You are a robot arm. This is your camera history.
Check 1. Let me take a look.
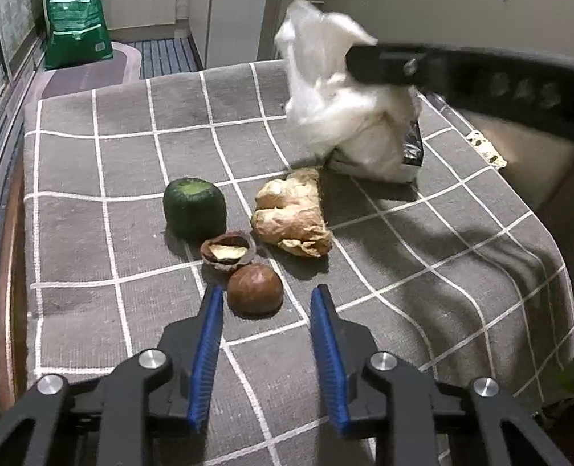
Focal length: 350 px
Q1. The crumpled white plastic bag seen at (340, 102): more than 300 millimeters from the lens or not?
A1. No

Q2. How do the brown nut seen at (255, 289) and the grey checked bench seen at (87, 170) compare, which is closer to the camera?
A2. brown nut

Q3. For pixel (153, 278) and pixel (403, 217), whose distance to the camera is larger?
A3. pixel (403, 217)

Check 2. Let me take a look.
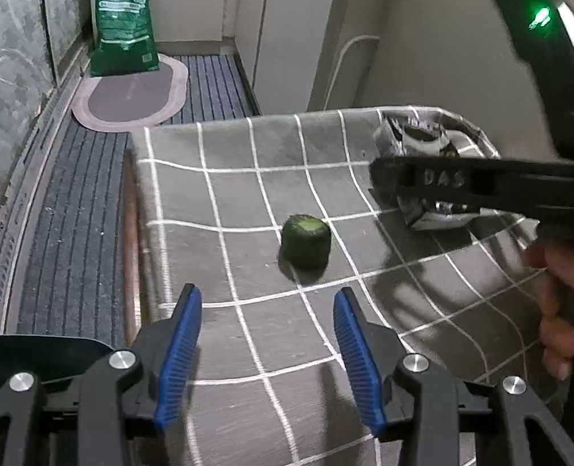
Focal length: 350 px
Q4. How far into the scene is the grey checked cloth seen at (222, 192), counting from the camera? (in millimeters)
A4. 194

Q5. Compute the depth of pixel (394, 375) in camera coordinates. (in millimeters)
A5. 76

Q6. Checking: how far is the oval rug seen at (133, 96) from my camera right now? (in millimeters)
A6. 1022

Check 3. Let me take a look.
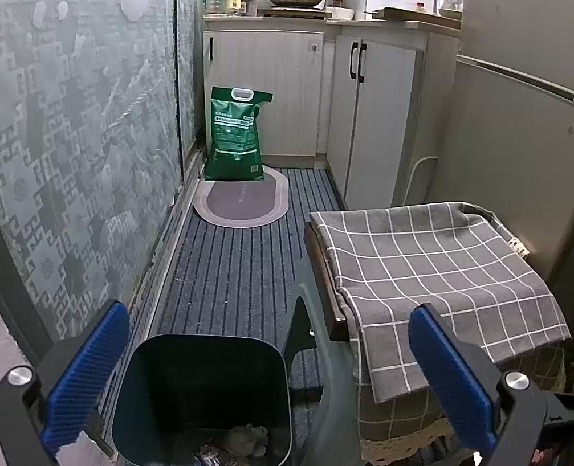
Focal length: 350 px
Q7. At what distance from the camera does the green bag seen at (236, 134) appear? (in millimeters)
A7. 1489

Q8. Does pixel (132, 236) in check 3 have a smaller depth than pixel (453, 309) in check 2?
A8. No

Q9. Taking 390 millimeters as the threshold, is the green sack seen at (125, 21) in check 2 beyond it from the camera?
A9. Yes

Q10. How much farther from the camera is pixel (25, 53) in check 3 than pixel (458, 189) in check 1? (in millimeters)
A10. 91

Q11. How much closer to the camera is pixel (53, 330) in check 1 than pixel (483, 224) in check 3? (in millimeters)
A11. 366

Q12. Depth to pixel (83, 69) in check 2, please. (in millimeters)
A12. 1009

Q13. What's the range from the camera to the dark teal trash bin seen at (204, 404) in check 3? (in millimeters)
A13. 581

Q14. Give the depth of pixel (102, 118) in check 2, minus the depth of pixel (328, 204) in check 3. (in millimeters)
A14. -527

